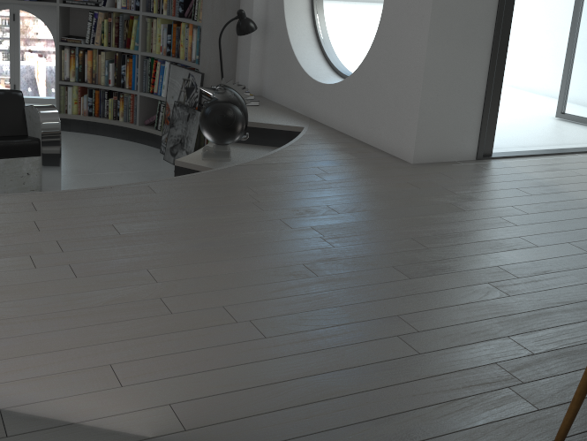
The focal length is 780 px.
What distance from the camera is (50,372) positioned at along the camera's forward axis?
7.64ft

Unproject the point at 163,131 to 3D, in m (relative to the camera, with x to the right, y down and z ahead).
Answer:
(-1.22, -0.84, 7.30)

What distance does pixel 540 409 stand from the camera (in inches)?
93.5

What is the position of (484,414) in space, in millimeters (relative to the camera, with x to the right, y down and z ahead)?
(548, 553, 2322)

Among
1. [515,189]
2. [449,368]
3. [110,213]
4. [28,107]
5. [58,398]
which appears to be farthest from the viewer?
[28,107]

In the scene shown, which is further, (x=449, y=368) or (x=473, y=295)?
(x=473, y=295)

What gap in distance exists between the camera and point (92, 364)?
94.0 inches

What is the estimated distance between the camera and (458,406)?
2346 mm

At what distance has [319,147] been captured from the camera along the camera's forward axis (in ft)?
17.1

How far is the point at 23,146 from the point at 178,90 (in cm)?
174

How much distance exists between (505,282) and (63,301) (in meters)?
1.75

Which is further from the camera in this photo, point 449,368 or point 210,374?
point 449,368

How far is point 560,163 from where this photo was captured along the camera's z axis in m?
5.30

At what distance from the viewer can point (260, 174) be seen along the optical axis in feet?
14.7

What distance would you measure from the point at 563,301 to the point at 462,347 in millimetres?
666

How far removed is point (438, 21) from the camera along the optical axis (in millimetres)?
4720

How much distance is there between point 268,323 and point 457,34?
2.80 m

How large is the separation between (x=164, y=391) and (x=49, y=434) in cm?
35

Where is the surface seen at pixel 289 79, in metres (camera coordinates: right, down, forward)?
(-0.04, -1.15, 6.35)

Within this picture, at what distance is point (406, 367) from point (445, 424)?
309 mm

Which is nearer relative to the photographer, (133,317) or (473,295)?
(133,317)

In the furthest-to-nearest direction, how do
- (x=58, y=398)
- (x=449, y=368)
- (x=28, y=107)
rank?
(x=28, y=107) > (x=449, y=368) > (x=58, y=398)

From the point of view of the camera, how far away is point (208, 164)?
522 cm
